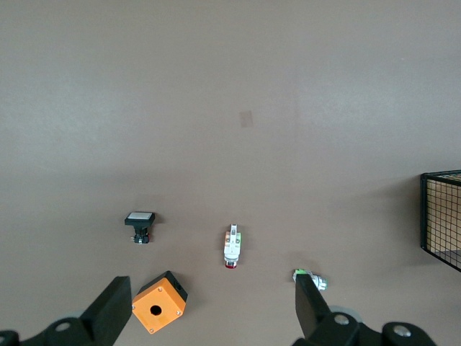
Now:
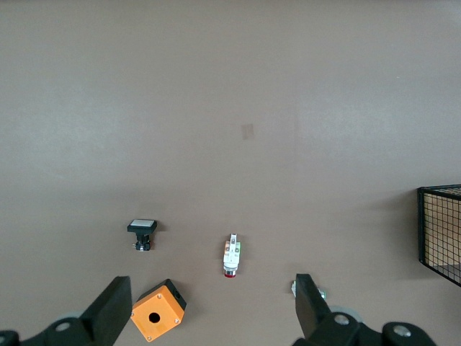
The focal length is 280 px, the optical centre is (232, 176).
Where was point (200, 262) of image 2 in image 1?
[200, 253]
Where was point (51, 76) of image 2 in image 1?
[36, 64]
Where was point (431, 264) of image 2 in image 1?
[432, 250]
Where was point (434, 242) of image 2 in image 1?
[436, 229]
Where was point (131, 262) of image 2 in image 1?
[130, 254]
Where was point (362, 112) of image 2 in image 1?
[365, 97]
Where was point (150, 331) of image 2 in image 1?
[152, 323]
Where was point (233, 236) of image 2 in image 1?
[233, 227]
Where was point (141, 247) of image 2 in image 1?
[140, 240]
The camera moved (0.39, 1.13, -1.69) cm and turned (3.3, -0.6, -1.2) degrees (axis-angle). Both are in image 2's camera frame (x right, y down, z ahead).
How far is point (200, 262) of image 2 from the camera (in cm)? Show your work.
Same point in image 1: (200, 253)
Lens distortion: small
With the camera's turn undone = (200, 253) rotated by (-3.3, 0.6, 1.2) degrees = (201, 270)
Parallax in y = 270 - 262 = 8 px, too small to triangulate
Depth by eye ≈ 57.9 cm
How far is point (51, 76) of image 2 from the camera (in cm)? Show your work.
Same point in image 1: (36, 64)
Lens distortion: small
With the camera's turn undone = (36, 64) rotated by (-3.3, 0.6, 1.2) degrees = (47, 79)
Parallax in x = 47 - 51 = -4 px, too small to triangulate
Depth by eye ≈ 54.8 cm
